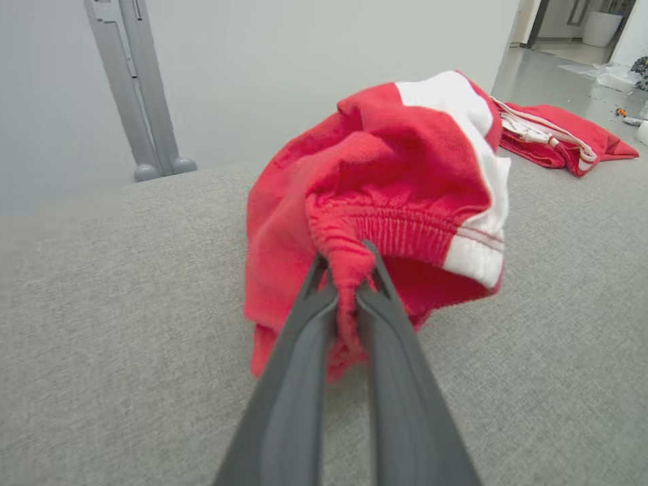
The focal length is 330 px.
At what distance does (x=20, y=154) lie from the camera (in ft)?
1.611

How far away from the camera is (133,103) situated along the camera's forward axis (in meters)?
0.536

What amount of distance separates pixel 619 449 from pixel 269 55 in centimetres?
67.8

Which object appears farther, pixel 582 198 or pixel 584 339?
pixel 582 198

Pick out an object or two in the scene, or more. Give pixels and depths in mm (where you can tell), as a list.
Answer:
- waistband (347, 262)
- grey post (137, 88): 526 mm

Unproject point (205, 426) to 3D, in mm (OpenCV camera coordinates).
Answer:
(-51, 80, 146)

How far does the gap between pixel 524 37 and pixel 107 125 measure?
14.481 feet

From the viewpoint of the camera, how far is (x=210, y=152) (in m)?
0.649

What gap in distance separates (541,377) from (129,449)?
19.9 cm

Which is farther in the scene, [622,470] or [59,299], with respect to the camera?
[59,299]

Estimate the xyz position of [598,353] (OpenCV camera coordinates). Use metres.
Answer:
(0.160, 0.065, 0.183)

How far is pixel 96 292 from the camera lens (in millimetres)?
200

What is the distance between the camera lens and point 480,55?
0.885 metres

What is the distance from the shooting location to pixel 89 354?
16.9 cm

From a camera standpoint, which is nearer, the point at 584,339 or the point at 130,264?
the point at 584,339

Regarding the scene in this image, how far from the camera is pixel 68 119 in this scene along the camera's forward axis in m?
0.500

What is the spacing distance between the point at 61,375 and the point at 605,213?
428 mm

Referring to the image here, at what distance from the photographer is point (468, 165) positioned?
109 mm
